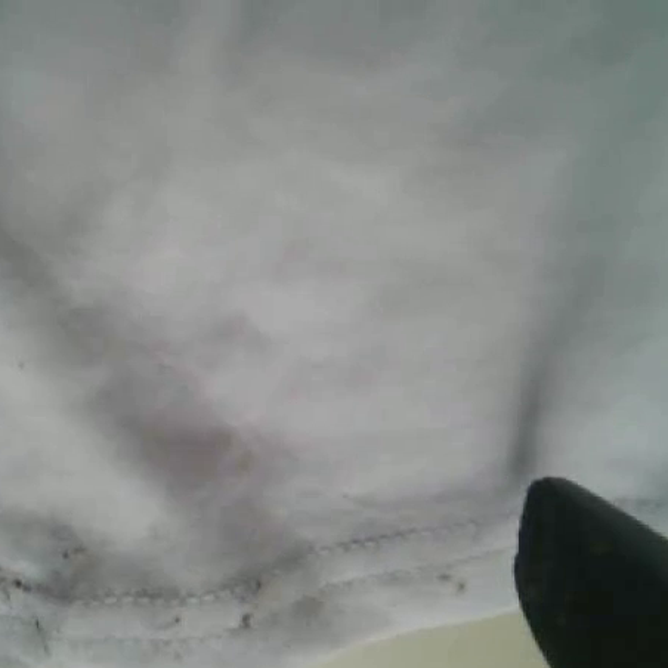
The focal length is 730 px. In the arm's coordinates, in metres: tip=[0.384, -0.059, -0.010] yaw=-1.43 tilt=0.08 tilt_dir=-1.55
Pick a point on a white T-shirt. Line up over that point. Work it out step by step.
White T-shirt: at (232, 299)
Going straight down, the gripper lands at: (225, 490)
Offset right in the image: about 0.001 m
Offset up in the image: about 0.035 m
Image right, in the arm's axes = (cos(yaw), sin(yaw)) = (cos(-1.43), sin(-1.43)) = (0.140, -0.990)
Image up, in the arm's axes = (-sin(yaw), cos(yaw)) = (0.990, 0.140)
Move = offset right * image right + offset up * image up = 0.001 * (0.140, -0.990) + 0.035 * (0.990, 0.140) = (0.035, 0.004) m
Target = tip + move = (0.384, -0.059) + (0.035, 0.004) = (0.419, -0.055) m
Distance to move = sqrt(0.035^2 + 0.004^2) = 0.035 m
Lined up to begin with (within 0.02 m)? 0.035 >= 0.02, so no
